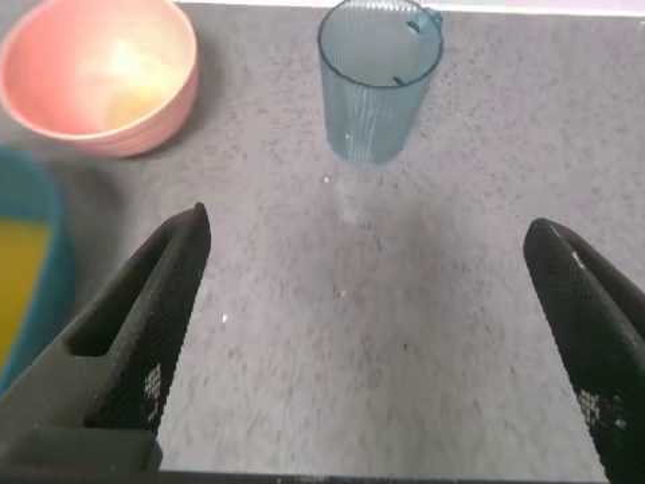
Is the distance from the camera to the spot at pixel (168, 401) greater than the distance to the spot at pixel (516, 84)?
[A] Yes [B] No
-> B
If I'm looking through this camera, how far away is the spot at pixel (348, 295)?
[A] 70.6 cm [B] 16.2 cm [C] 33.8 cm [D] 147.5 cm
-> C
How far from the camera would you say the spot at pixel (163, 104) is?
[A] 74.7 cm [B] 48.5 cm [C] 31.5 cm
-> C
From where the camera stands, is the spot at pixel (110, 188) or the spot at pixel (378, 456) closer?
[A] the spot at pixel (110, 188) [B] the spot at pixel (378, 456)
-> B
